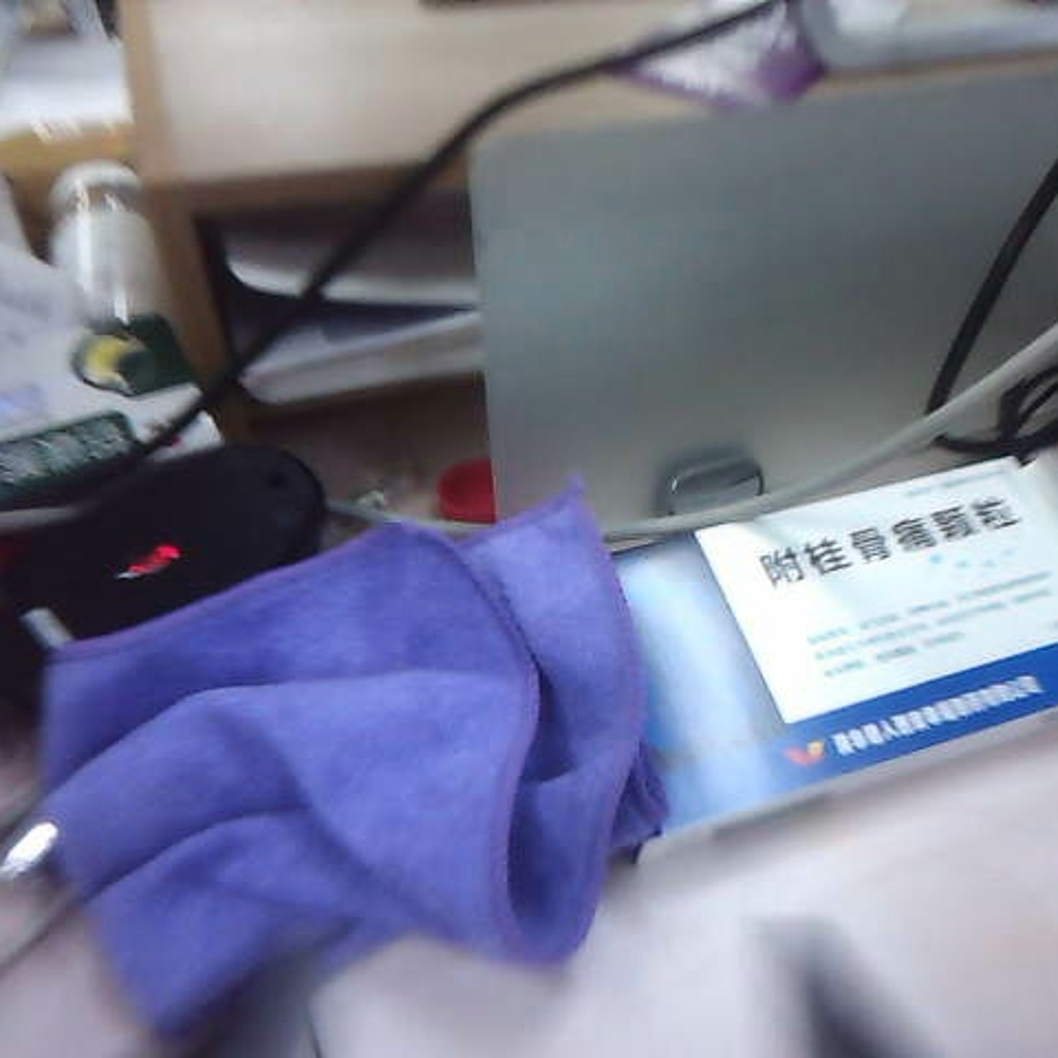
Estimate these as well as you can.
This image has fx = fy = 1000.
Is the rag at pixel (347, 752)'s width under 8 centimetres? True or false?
False.
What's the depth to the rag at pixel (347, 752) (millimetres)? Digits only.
267
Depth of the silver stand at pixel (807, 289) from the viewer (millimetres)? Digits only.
358
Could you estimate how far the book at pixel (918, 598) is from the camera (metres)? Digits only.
0.338
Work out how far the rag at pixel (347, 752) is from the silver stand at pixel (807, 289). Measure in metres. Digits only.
0.220
